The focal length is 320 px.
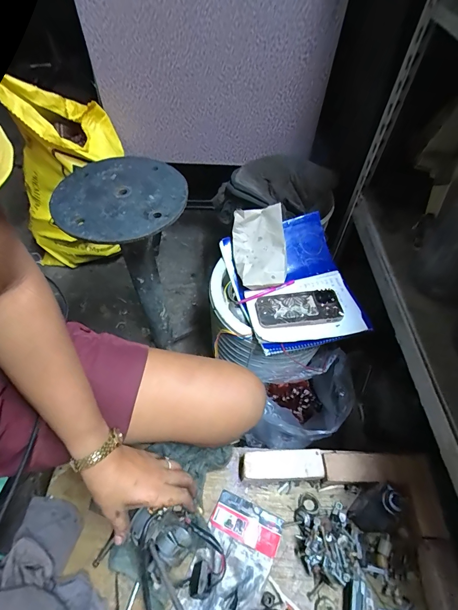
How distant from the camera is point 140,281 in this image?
0.684 m

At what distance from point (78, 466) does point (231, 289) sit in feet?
1.482

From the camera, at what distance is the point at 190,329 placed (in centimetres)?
102.2

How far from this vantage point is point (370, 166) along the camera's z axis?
727 mm

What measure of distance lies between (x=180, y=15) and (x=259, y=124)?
29.4 centimetres

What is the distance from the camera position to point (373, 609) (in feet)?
1.394

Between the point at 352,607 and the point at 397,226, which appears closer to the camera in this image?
the point at 352,607

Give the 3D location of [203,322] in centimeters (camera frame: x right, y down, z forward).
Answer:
(-8.6, 6.0, 107.1)

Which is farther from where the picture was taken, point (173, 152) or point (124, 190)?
point (173, 152)

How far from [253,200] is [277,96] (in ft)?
0.911

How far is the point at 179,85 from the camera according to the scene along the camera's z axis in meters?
0.785

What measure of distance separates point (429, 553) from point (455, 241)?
475 millimetres

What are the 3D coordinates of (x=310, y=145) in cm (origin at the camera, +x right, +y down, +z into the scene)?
(22.6, -44.4, 90.0)

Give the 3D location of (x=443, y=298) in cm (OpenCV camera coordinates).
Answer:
(38.3, -1.2, 57.8)

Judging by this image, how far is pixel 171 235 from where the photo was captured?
1.323m

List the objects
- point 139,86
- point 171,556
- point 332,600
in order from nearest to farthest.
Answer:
point 171,556 < point 332,600 < point 139,86

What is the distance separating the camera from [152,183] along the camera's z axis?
540 mm

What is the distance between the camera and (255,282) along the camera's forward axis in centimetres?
67.7

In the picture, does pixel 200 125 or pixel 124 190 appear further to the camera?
pixel 200 125

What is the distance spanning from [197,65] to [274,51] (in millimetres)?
180

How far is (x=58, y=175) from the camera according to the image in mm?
901

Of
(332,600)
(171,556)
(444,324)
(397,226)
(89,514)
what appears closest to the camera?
(171,556)

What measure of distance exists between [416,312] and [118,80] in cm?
85.3
